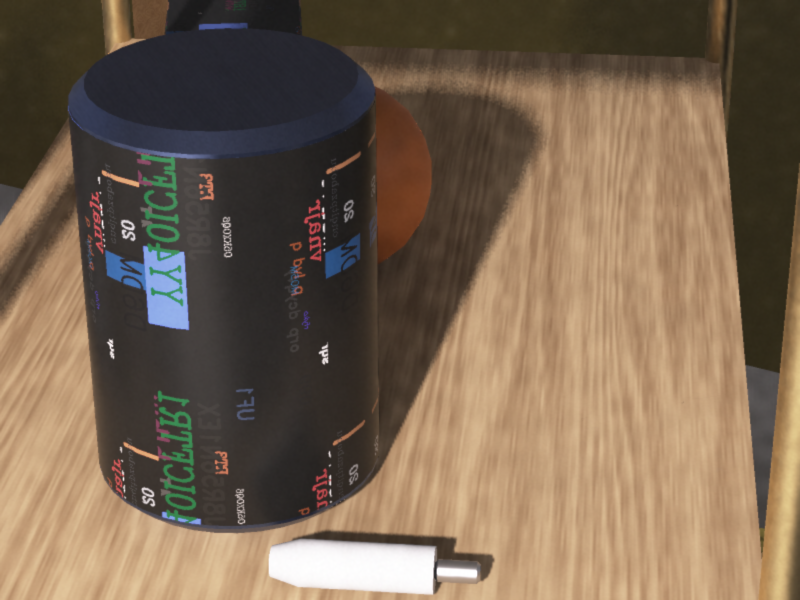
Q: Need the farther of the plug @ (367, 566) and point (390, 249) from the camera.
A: That's point (390, 249).
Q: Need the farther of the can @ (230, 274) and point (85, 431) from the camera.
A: That's point (85, 431).
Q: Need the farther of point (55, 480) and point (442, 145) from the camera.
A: That's point (442, 145).
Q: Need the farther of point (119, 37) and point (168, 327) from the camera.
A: That's point (119, 37).
